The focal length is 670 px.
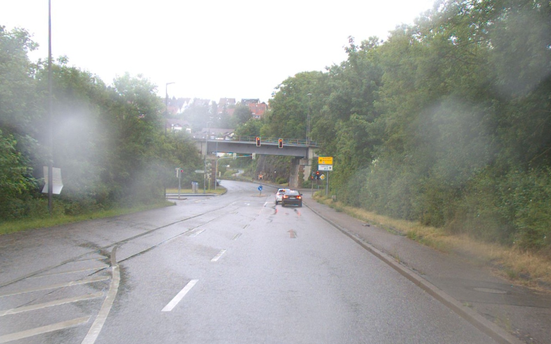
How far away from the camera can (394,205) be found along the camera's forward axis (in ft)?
105

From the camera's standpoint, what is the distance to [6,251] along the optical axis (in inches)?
615

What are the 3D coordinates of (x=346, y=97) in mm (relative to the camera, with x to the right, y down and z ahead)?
(5008, -4993, 47586)

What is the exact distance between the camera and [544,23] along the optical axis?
43.0 ft

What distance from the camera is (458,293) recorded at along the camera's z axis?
9421mm

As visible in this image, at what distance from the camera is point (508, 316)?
7648mm

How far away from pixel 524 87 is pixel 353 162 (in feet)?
107

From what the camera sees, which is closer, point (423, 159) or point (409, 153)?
point (423, 159)

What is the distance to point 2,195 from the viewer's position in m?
25.9

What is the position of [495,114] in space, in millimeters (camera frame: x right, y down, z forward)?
(5939, -1480, 17995)

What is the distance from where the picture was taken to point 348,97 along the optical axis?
47.6 metres

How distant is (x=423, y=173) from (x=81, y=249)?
16.4m

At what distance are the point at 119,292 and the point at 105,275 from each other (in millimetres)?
1960

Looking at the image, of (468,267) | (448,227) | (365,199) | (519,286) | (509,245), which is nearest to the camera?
(519,286)

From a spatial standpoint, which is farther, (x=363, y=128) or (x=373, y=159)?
(x=363, y=128)

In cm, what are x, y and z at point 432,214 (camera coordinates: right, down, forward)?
(589, 151, 2509)

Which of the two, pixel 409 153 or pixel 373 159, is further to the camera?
pixel 373 159

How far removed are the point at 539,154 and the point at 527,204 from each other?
9.96 ft

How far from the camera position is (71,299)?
924cm

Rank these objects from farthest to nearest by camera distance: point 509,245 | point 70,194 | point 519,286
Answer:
point 70,194 > point 509,245 > point 519,286

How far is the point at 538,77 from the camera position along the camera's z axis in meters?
16.0

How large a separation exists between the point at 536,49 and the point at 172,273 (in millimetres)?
8563

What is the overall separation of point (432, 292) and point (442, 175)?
12.1 meters
